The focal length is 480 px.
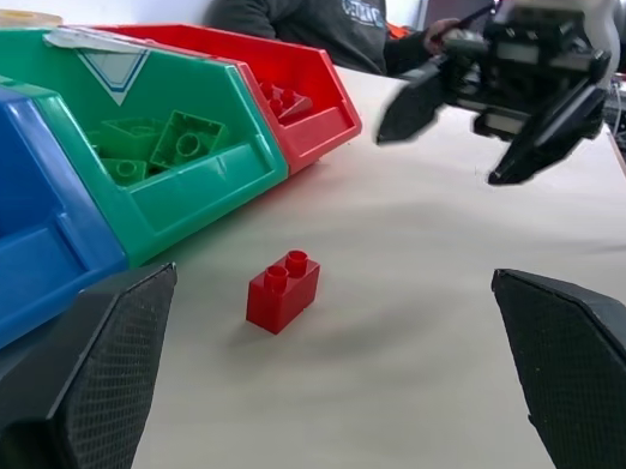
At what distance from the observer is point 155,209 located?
20.0 centimetres

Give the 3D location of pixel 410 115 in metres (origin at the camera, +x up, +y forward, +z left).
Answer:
(0.067, 0.269, -0.055)

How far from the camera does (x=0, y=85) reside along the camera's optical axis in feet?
0.574

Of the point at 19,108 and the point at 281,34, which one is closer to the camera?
the point at 19,108

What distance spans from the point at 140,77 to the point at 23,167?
16.2 centimetres

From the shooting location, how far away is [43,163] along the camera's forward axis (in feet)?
0.539

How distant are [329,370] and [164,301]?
0.343 ft

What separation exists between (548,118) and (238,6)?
3.197ft

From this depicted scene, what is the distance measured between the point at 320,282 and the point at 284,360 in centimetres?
6.0

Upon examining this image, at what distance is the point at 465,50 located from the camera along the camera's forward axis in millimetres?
257

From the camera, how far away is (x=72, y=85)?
1.009 ft

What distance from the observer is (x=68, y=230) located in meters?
0.162

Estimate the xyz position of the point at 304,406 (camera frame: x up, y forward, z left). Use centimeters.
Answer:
(-6.1, 16.7, 0.3)

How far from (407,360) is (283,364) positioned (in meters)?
0.052

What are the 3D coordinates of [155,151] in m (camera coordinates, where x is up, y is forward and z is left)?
(0.048, 0.272, 0.091)

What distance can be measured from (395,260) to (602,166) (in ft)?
1.122

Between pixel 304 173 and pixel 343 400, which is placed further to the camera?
pixel 304 173

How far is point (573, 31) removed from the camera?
231mm

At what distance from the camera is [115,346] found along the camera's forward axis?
7.0cm

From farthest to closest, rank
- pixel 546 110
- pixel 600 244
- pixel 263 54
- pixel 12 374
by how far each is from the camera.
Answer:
pixel 263 54
pixel 600 244
pixel 546 110
pixel 12 374

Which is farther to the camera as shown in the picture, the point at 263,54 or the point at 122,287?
the point at 263,54

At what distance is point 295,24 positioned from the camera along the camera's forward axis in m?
1.136

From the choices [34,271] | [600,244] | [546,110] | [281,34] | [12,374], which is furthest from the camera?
[281,34]
